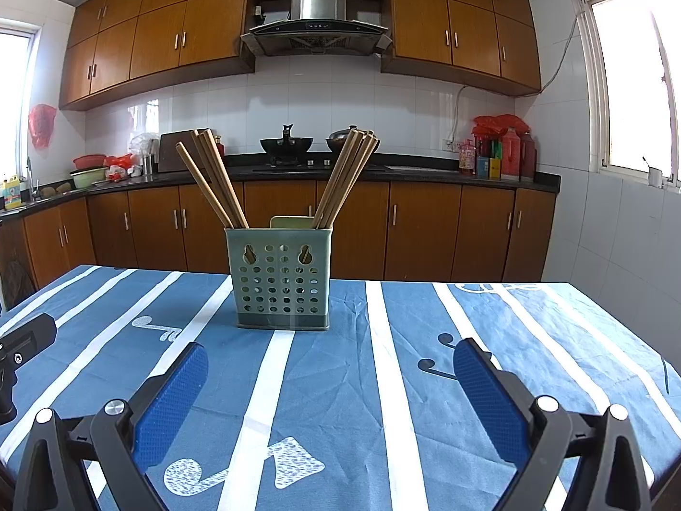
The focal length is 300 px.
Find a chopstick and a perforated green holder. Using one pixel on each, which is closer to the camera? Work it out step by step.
Chopstick: pixel (210, 196), depth ≈ 32.4 cm
Perforated green holder: pixel (280, 265), depth ≈ 36.8 cm
Depths: 32.4 < 36.8
Closer to the camera: chopstick
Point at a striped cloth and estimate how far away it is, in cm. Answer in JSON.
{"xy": [317, 449], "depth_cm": 21.9}
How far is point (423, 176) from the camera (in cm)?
148.9
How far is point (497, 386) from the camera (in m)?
0.07
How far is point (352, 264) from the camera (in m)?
1.64
